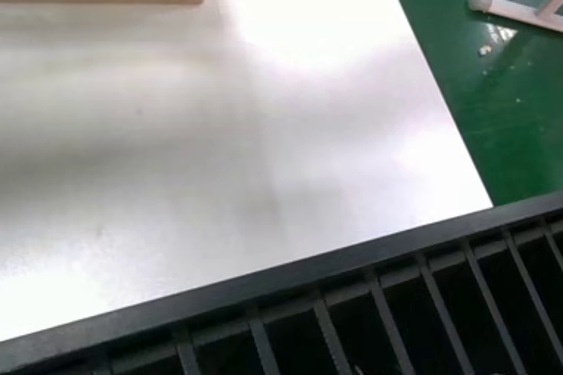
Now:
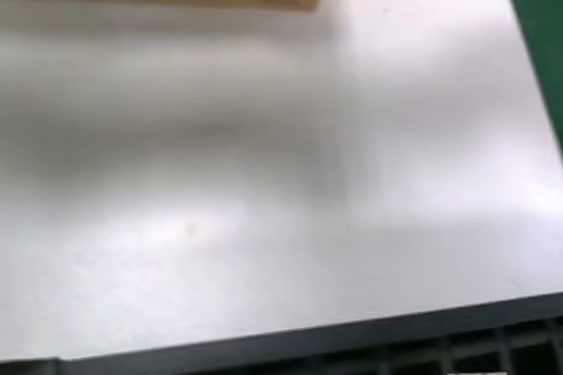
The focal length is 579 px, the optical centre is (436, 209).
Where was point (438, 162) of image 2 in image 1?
[343, 141]
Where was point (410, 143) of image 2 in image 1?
[314, 125]
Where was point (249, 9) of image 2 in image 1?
[132, 4]
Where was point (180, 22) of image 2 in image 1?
[59, 20]
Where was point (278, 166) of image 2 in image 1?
[184, 157]
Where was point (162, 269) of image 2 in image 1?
[75, 269]
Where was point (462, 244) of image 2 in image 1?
[375, 215]
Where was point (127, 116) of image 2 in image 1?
[13, 118]
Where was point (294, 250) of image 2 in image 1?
[212, 237]
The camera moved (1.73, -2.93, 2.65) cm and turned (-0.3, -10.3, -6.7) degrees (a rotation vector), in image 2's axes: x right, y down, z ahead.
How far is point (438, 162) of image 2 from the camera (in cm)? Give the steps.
Match in image 1: (343, 141)
Lens distortion: small
With the camera's turn undone = (343, 141) rotated by (0.3, 10.3, 6.7) degrees = (456, 134)
Shift in y = 134 - 162 = -28 px
Pixels from centre = 134 - 209 = -75 px
Depth = (focal length × move down - pixels from centre × move ahead) / shift = (579 × (-2.93) - (-75) × 2.65) / (-28) = (-1696.47 - (-198.75)) / (-28) = -1497.72 / (-28) = 53.5 cm
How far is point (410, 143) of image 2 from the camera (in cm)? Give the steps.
Match in image 1: (314, 125)
Lens distortion: small
With the camera's turn undone = (314, 125) rotated by (0.3, 10.3, 6.7) degrees = (430, 116)
Shift in y = 116 - 143 = -27 px
Pixels from centre = 116 - 209 = -93 px
Depth = (focal length × move down - pixels from centre × move ahead) / shift = (579 × (-2.93) - (-93) × 2.65) / (-27) = (-1696.47 - (-246.45)) / (-27) = -1450.02 / (-27) = 53.7 cm
